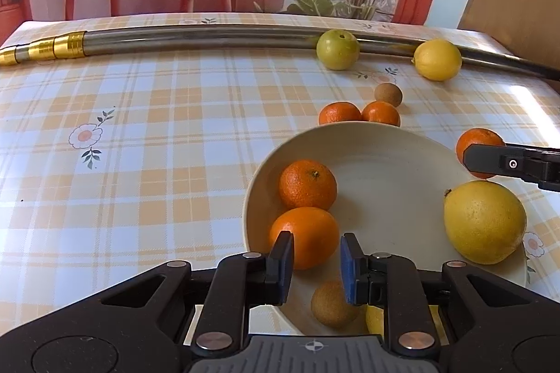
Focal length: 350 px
camera depth of the brown round fruit @ (330, 308):
170 mm
the green round fruit @ (338, 47) width (real):
48 mm
nearer to lens (the lemon @ (483, 215) / the green round fruit @ (338, 47)):
the lemon
